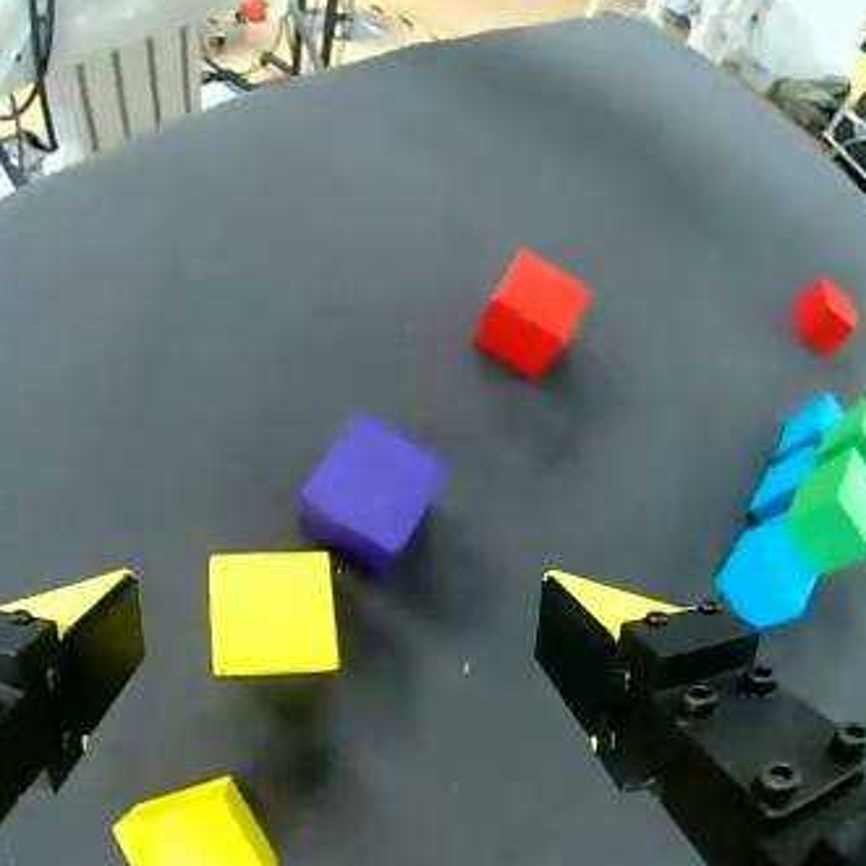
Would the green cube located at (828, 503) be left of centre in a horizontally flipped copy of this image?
yes
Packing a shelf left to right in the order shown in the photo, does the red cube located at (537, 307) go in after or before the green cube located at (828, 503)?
before
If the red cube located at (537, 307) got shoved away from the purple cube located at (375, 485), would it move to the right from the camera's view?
yes
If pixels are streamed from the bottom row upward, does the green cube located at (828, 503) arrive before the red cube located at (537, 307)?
yes
